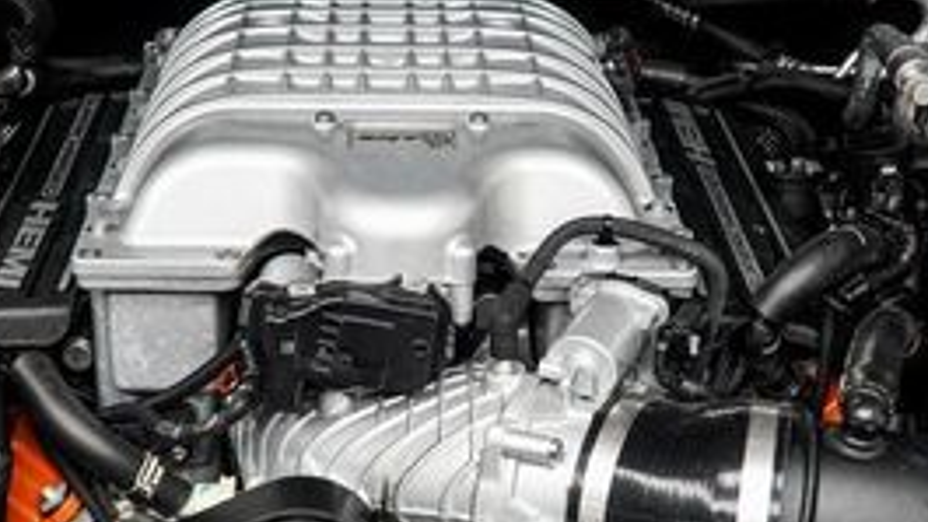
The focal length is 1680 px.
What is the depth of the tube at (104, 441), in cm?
95.0
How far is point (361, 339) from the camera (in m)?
1.02
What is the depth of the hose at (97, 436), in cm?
95.0
